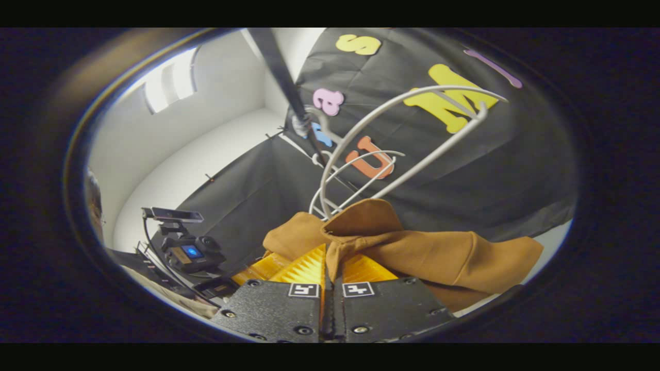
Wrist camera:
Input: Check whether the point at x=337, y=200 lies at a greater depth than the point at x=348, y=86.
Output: yes
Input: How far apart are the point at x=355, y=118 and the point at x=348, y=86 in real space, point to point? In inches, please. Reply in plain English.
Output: Between the point at x=355, y=118 and the point at x=348, y=86, the distance is 9.0 inches.
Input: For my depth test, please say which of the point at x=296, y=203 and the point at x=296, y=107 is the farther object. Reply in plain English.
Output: Given the point at x=296, y=203 and the point at x=296, y=107, the farther one from the lens is the point at x=296, y=203.
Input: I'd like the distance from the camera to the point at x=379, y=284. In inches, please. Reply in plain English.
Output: In camera coordinates, the point at x=379, y=284 has a depth of 2.7 inches.
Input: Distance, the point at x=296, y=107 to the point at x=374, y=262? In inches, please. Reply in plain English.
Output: Between the point at x=296, y=107 and the point at x=374, y=262, the distance is 7.7 inches.
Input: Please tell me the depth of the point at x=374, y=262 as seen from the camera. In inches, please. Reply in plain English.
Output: The point at x=374, y=262 lies at roughly 4.2 inches from the camera.
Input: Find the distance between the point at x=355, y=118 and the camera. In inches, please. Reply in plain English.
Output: The point at x=355, y=118 has a depth from the camera of 29.6 inches.
